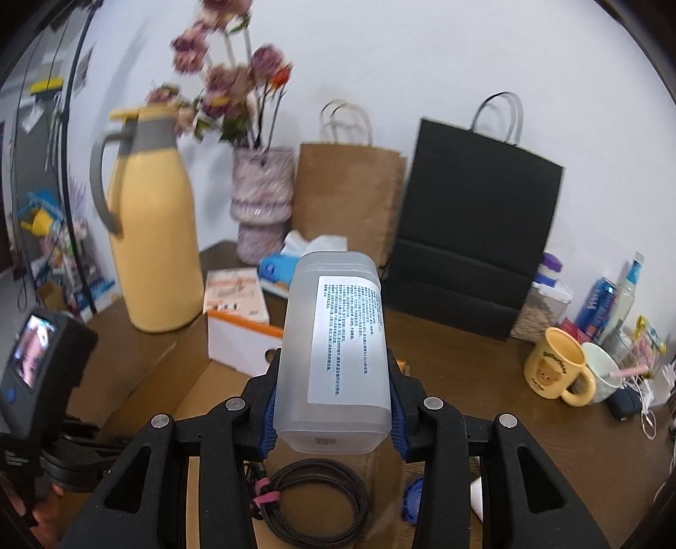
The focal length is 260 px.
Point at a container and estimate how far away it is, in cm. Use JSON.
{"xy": [332, 401], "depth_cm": 7.9}
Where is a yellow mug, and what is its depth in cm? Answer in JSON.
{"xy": [548, 362], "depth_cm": 27.2}
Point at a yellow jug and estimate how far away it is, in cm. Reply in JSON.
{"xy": [146, 212], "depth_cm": 24.1}
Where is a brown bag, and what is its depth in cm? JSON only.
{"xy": [348, 187], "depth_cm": 44.0}
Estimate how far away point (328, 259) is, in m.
0.125
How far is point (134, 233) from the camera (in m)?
0.242
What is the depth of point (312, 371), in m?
0.086
